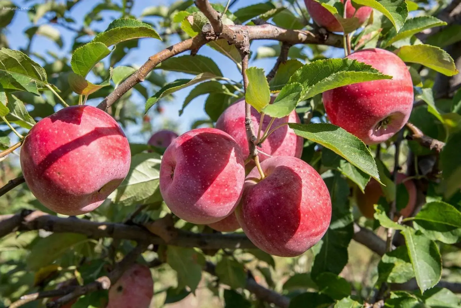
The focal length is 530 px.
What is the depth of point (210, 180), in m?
0.375
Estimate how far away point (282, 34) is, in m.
0.458
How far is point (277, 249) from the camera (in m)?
0.389
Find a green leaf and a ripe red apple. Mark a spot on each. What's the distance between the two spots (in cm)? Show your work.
Green leaf: at (333, 75), depth: about 33.3 cm
Ripe red apple: at (75, 158), depth: about 36.2 cm
Offset in the image plane: about 17.9 cm
Depth offset = 36.2 - 33.3 = 2.9 cm
Total distance = sqrt(offset in the image plane^2 + depth offset^2) = sqrt(17.9^2 + 2.9^2) = 18.1 cm
